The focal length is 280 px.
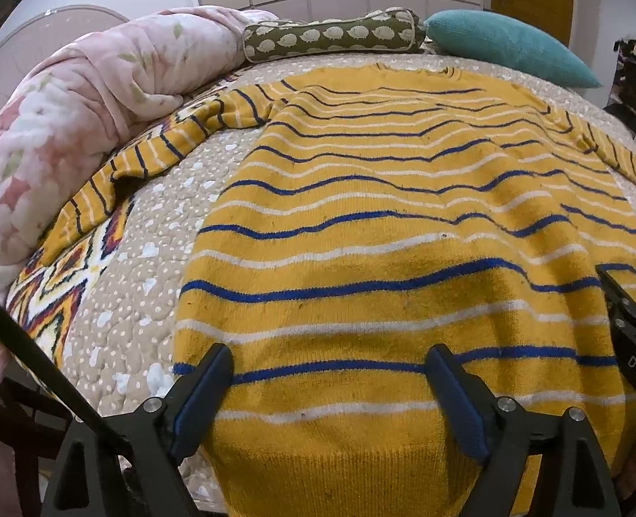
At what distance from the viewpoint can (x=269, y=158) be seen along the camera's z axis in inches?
7.82

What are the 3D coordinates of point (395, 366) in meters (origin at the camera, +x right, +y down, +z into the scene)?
(0.031, 0.044, 0.103)

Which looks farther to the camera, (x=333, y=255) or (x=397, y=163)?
(x=397, y=163)

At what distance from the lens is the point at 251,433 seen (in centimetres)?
8.8

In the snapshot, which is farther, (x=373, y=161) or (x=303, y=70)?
(x=303, y=70)

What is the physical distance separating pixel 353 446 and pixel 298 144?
0.22 meters

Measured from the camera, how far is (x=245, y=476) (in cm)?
8.0

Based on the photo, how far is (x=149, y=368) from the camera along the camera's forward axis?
11.7 cm

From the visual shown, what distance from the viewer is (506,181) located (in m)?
0.14

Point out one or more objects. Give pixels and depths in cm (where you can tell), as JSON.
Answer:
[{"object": "olive bolster", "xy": [332, 36], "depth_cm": 45.3}, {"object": "yellow sweater", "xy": [377, 223], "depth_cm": 14.1}, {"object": "pink floral duvet", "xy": [65, 121]}]

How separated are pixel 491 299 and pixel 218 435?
4.98 inches

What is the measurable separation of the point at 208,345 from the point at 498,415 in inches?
4.62

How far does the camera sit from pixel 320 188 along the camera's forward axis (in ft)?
0.58

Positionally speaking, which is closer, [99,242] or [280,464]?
[280,464]

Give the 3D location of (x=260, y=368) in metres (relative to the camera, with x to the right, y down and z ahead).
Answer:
(-0.025, 0.046, 0.107)

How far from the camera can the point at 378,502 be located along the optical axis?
0.07 meters

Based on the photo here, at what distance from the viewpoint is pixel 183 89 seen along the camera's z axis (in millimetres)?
461

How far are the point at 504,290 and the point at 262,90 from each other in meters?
0.39
